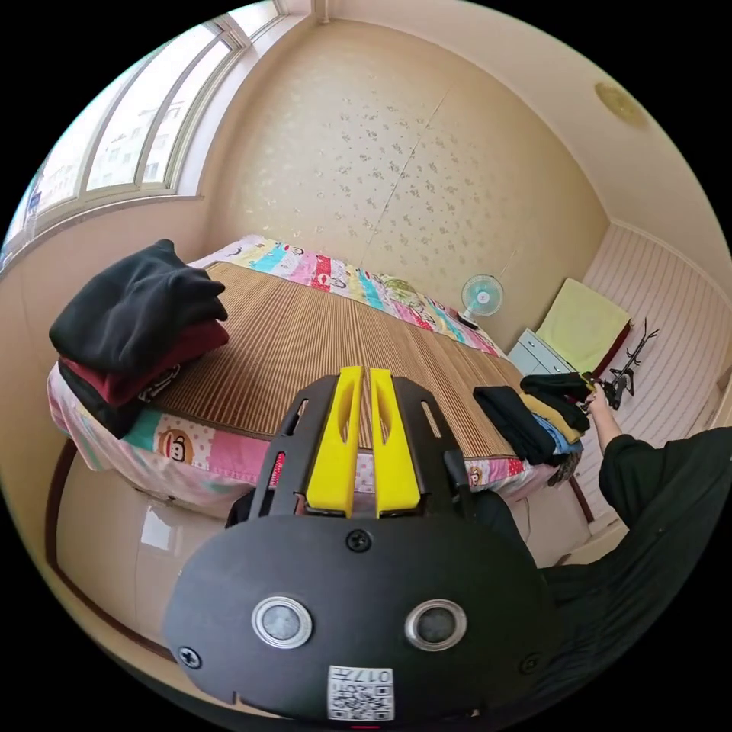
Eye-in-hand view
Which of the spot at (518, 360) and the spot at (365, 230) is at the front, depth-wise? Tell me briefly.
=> The spot at (365, 230) is closer to the camera.
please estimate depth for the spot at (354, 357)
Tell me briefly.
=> Its depth is about 2.2 feet.
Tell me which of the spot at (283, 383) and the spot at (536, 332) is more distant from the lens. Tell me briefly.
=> The spot at (536, 332) is more distant.
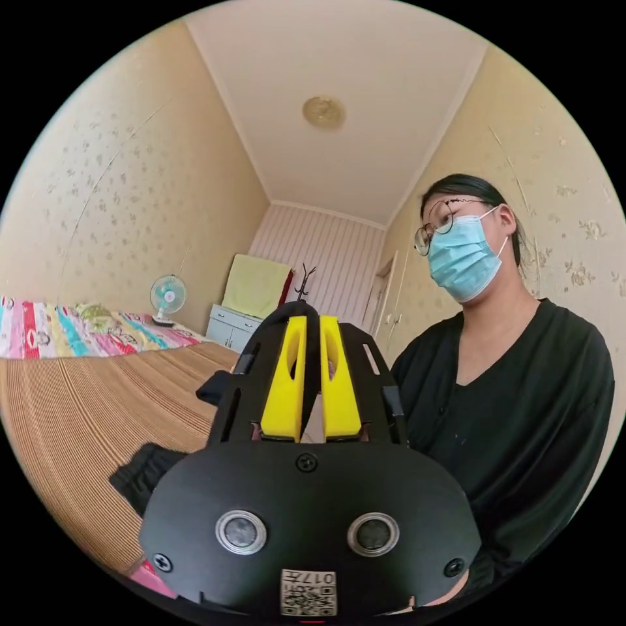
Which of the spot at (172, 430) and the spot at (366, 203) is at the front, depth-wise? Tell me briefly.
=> The spot at (172, 430) is closer to the camera.
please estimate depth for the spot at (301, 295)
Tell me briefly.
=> Its depth is about 9.3 feet.
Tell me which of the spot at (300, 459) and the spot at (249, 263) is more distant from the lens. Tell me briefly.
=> The spot at (249, 263) is more distant.
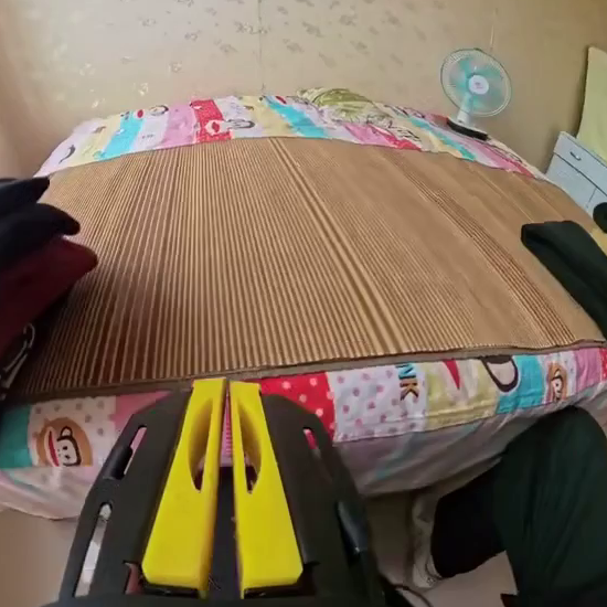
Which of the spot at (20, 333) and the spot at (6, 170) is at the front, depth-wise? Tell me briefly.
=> The spot at (20, 333) is closer to the camera.
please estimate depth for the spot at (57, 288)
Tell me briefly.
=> Its depth is about 1.1 feet.
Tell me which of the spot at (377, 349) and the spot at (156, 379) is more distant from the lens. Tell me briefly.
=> The spot at (377, 349) is more distant.
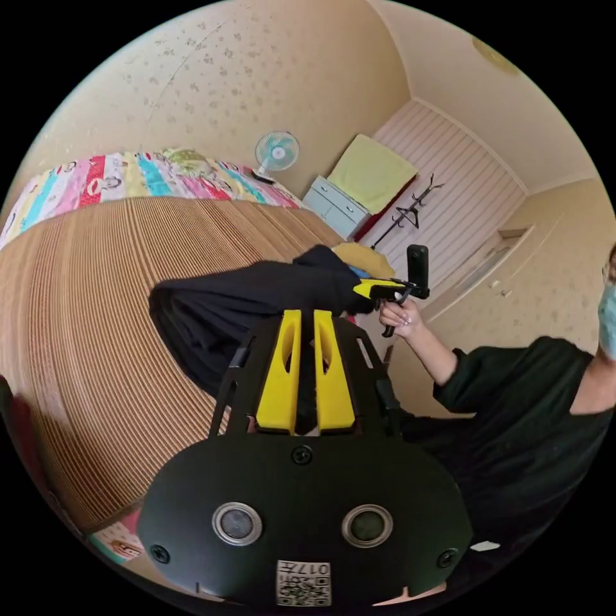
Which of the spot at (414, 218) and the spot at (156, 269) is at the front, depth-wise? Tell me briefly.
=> The spot at (156, 269) is closer to the camera.
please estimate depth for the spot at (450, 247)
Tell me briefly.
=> Its depth is about 6.5 feet.
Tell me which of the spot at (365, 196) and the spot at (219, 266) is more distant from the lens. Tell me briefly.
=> The spot at (365, 196) is more distant.
